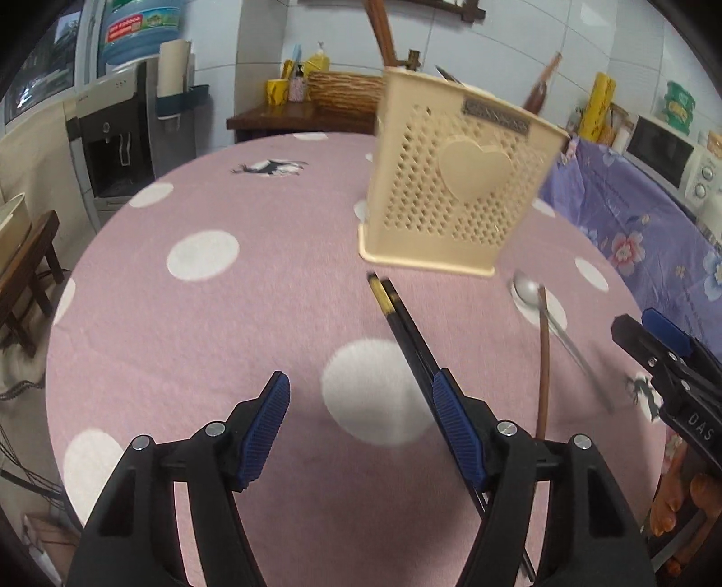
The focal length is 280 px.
Quick one: depth of the point at (330,310)?
Answer: 19.2 centimetres
Estimate, in the real 3D scene, the distance from the point at (330,310) to the point at (237,201).
Answer: 19.0 centimetres
Depth-wise, which is further back, the point at (448,291) or the point at (420,169)?
Answer: the point at (448,291)
whats closer to the camera the point at (237,201) or the point at (277,515)
Answer: the point at (277,515)
depth of the point at (296,408)
Answer: 14.1 centimetres
What's the range from the camera to the point at (505,131)?
Answer: 14.0 centimetres
